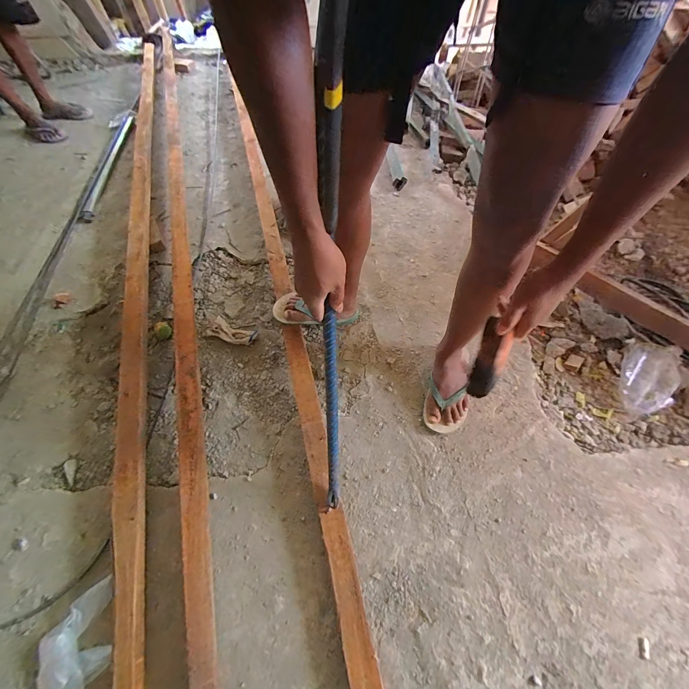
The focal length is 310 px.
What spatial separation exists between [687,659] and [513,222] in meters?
0.88

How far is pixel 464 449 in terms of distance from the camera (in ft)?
2.59

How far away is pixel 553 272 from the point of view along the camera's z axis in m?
0.44

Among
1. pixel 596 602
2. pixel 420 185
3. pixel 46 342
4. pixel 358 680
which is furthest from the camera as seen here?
pixel 420 185

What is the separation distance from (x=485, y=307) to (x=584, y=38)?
0.41 metres

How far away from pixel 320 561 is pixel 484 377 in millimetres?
538

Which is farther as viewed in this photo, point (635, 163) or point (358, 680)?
point (358, 680)

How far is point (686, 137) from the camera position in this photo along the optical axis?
31.2 cm

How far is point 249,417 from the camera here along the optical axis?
869 mm

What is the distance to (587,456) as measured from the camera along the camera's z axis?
78.9cm

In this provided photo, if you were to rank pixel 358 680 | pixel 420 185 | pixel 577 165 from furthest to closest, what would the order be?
pixel 420 185 → pixel 358 680 → pixel 577 165

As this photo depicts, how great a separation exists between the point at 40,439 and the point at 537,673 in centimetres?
124.9

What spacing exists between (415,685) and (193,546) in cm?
49.9

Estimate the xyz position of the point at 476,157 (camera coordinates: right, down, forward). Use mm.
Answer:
(562, -795, 1317)

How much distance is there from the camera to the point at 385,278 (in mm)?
1100

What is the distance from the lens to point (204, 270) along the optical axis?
115.8cm

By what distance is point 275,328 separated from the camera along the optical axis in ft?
3.39

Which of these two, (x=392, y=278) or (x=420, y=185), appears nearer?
(x=392, y=278)

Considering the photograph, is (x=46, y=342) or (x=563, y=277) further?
(x=46, y=342)

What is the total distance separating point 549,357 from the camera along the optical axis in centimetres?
95.1

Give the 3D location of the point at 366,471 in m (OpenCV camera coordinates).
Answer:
(0.054, 0.317, 0.773)

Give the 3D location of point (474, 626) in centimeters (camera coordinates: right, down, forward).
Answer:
(25.6, 55.7, 61.3)

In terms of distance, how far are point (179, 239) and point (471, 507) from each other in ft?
3.91
